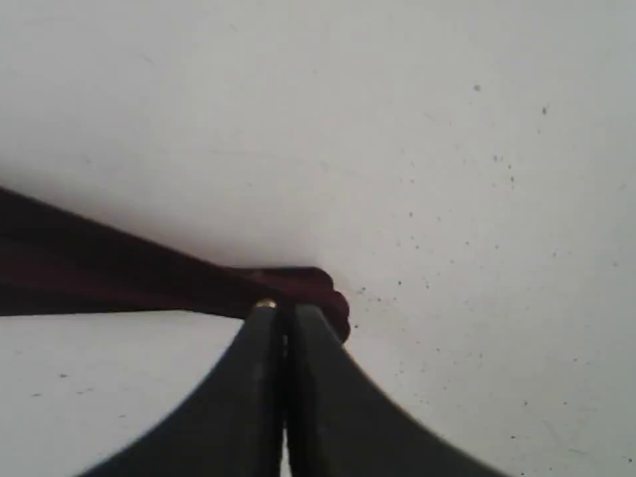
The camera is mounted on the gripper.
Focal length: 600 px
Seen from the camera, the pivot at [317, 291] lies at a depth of 0.183 meters.
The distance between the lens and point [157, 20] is 0.152 meters.
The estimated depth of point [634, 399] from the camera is 0.240 meters.
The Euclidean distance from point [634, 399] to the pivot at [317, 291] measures 0.140 meters.
